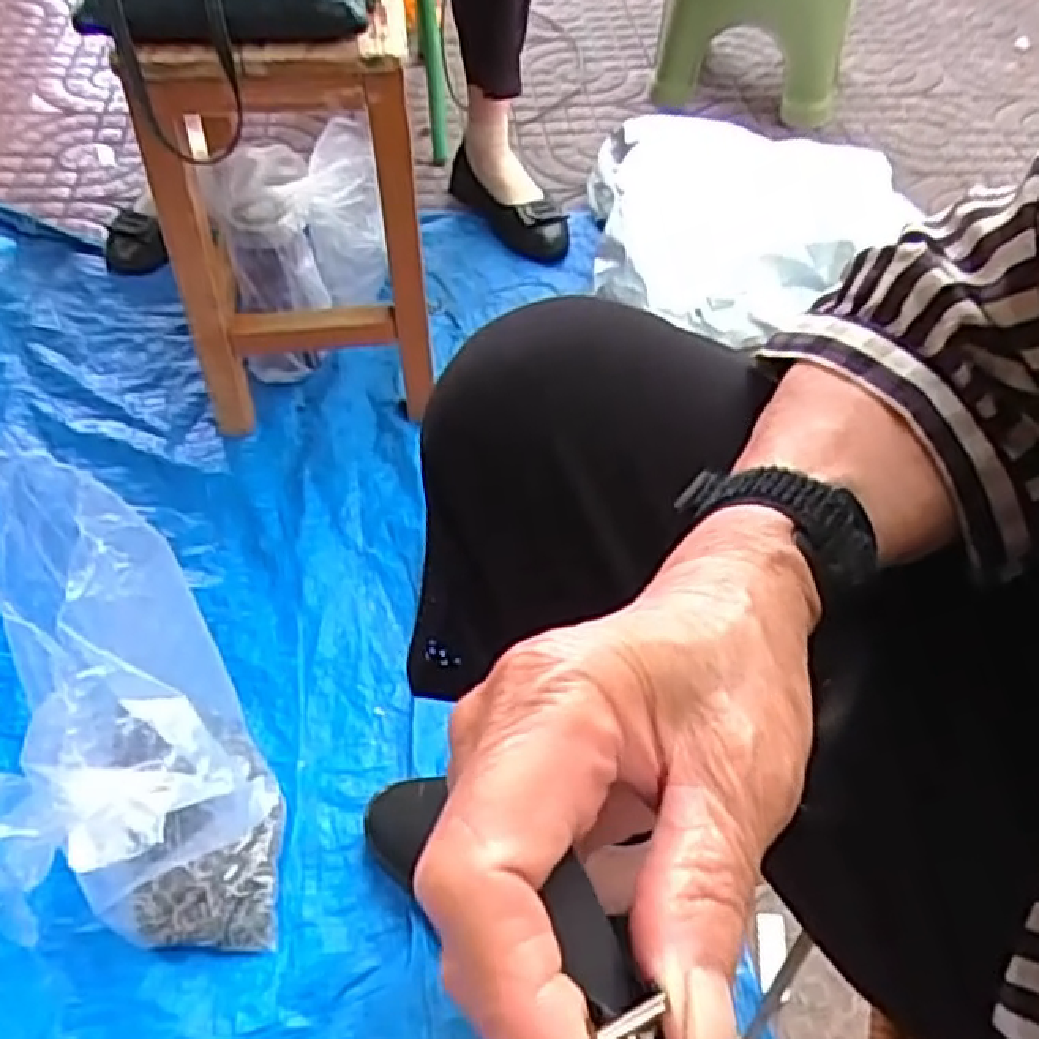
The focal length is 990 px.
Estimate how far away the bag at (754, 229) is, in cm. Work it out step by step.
Edge pixels: (596, 156), (921, 217)
True span ≈ 40.6 cm
Span in the image = sqrt((921 - 596)^2 + (217 - 156)^2) = 331 px
Distance = focal length * true span / span in the image = 990 * 40.6 / 331 = 121.4 cm
